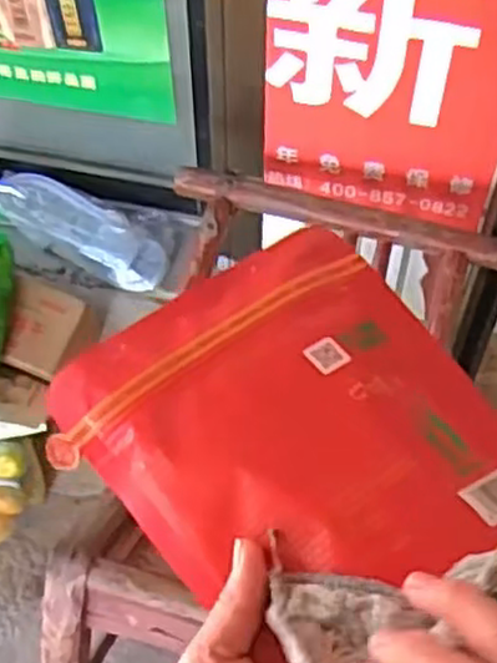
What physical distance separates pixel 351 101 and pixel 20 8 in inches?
23.41

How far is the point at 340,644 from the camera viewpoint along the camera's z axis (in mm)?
324

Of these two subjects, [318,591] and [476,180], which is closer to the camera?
[318,591]

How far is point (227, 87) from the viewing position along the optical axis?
1.225 metres

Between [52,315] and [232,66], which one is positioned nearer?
[232,66]

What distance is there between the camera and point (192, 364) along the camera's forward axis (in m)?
0.408

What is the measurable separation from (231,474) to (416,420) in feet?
0.287

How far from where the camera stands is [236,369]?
40.2 cm

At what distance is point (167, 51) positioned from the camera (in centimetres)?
135.0

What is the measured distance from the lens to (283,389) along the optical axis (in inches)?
15.52

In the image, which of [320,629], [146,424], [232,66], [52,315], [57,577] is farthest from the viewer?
[52,315]

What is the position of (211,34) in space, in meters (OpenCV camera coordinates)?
(-0.048, -0.392, 1.184)

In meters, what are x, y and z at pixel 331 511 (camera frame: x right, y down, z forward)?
(0.035, 0.076, 0.359)

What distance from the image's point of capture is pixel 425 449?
0.378 metres

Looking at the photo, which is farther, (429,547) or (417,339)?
(417,339)

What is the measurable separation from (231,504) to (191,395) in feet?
0.184

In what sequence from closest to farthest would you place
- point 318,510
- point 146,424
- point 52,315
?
point 318,510, point 146,424, point 52,315

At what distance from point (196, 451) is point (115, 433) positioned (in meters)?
0.040

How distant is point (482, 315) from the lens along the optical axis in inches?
44.05

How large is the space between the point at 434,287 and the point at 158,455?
70.6 cm

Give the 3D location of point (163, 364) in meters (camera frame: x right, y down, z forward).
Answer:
(-0.040, 0.016, 0.413)

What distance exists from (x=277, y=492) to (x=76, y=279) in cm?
121.3

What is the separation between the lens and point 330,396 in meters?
0.389
